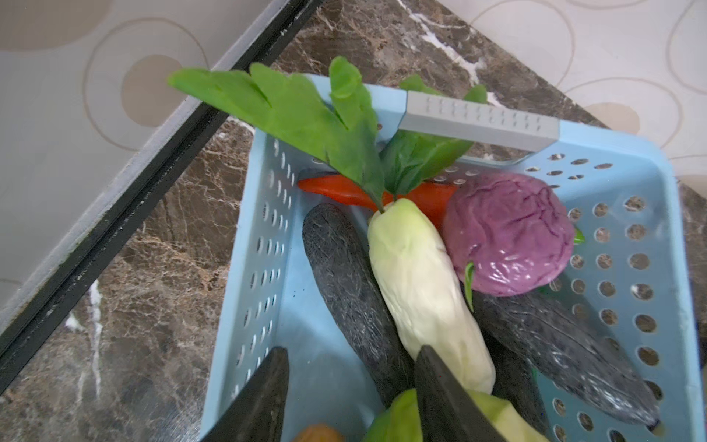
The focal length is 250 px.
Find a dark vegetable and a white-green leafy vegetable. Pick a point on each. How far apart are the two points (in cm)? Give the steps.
Dark vegetable: at (528, 321), depth ≈ 13.3 cm
White-green leafy vegetable: at (411, 263), depth ≈ 12.2 cm
Difference across the image ≈ 7.3 cm
Depth difference = 13.3 - 12.2 = 1.1 cm
Distance = √(difference across the image² + depth difference²) = √(7.3² + 1.1²) = 7.4 cm
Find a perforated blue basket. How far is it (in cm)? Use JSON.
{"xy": [622, 286], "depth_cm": 13.8}
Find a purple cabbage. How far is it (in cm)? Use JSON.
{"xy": [506, 226], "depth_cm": 11.0}
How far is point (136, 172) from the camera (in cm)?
22.2
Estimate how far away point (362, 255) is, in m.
0.15
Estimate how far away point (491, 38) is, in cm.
24.0
